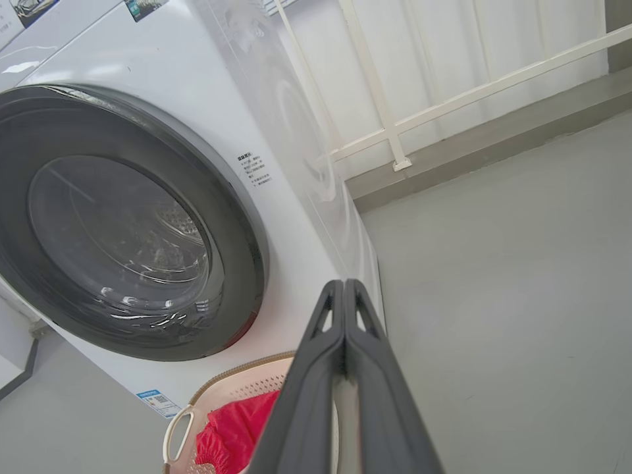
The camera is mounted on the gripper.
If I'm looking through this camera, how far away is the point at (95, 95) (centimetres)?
About 37.2cm

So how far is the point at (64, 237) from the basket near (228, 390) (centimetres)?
About 41.0cm

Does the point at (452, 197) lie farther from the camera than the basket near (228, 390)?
Yep

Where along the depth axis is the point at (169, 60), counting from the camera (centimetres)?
About 38.0cm

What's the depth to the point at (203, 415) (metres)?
About 0.627m

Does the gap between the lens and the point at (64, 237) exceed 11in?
Yep

